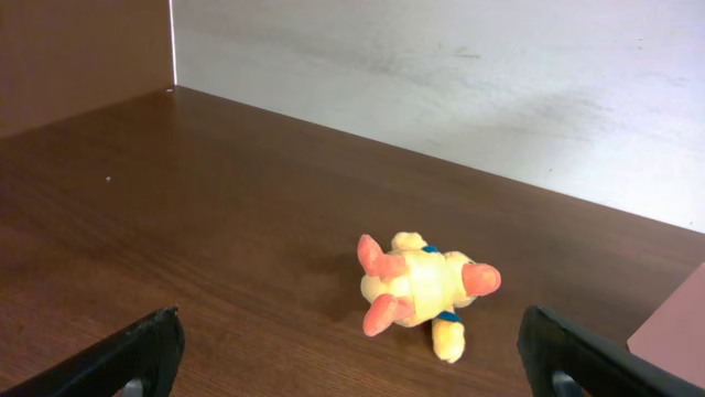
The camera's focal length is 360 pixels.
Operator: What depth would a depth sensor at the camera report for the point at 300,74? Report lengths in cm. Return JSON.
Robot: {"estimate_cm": 62.9}
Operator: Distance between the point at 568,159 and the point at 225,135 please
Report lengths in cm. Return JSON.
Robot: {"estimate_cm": 54.3}
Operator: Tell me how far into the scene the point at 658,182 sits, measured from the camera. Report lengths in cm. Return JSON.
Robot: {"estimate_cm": 53.8}
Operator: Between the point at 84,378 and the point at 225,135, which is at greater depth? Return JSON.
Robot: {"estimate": "point at 225,135"}
